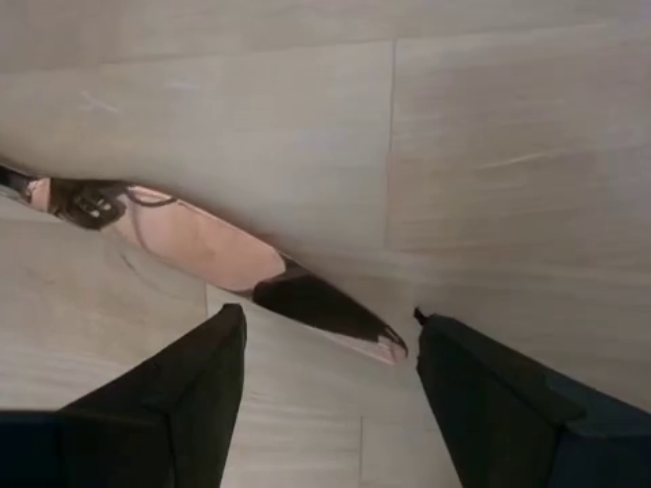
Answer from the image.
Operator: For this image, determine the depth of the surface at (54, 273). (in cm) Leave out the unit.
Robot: 11.7
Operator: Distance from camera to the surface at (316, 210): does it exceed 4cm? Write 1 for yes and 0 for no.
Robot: 1
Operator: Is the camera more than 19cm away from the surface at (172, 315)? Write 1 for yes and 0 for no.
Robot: 0
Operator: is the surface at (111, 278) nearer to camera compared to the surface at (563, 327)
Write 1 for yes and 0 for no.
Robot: 0
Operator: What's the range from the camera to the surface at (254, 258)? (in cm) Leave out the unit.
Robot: 10.2
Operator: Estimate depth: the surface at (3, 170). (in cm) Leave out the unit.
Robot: 11.3
